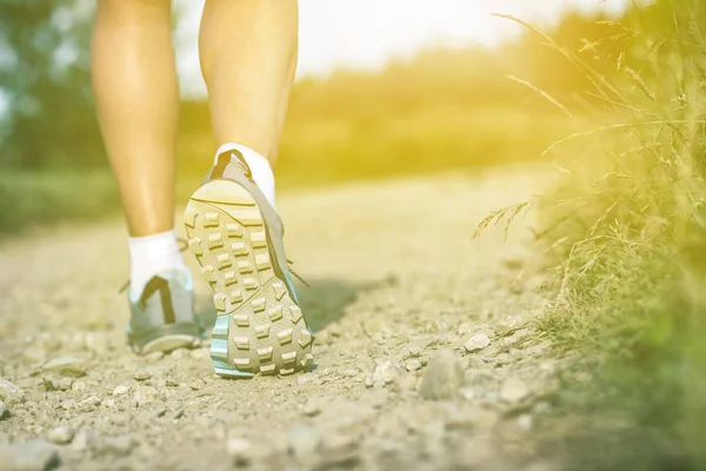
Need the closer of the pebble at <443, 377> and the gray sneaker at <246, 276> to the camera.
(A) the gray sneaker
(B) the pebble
(B) the pebble
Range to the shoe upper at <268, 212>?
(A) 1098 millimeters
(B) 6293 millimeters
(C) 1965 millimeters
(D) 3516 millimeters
(A) 1098 millimeters
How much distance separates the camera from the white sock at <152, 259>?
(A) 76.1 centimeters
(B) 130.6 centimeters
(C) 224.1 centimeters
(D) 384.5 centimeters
(B) 130.6 centimeters
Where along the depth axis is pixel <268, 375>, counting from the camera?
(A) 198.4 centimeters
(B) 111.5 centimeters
(B) 111.5 centimeters
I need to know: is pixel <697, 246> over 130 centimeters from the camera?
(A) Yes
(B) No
(B) No
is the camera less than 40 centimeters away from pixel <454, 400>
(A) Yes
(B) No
(B) No
